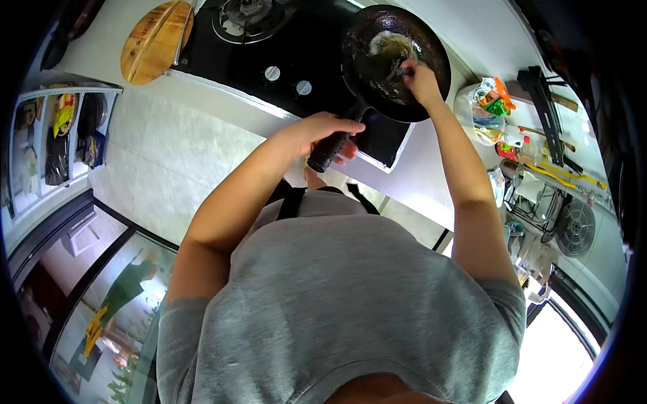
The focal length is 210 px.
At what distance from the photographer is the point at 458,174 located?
0.310 metres

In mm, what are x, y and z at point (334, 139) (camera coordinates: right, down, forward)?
(27, -107, 353)

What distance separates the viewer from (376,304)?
169 millimetres

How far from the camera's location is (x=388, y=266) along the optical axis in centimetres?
19.9

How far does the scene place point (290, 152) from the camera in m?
0.317

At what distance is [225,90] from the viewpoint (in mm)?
465

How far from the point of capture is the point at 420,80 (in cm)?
35.1

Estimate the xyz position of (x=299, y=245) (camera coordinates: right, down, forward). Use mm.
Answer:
(-22, 48, 214)

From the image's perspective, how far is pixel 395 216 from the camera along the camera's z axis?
1.238 m

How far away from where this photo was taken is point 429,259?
20.3 centimetres

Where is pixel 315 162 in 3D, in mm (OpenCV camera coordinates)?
(-7, -65, 350)

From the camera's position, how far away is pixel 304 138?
12.46 inches
